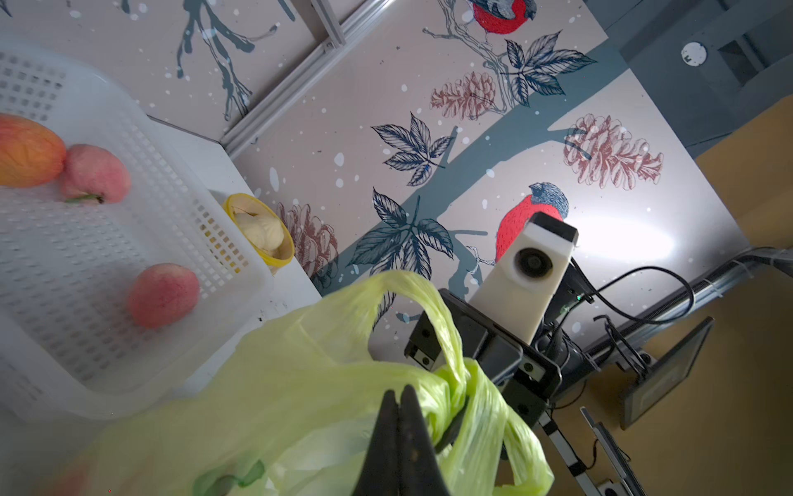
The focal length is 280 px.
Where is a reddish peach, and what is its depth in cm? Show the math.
Pixel: (166, 288)
Edges: (151, 266), (174, 321)
Size in pixels = sqrt((174 - 151)^2 + (321 - 266)^2) = 60 px
Actual size: about 6.4 cm
Distance from the camera = focal length * actual size / size in pixels = 280 * 6.4 / 60 = 29.9 cm
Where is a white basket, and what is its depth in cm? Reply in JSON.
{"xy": [84, 364], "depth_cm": 26.1}
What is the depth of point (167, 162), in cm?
38.4
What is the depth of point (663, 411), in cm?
74.8
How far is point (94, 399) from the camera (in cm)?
17.9
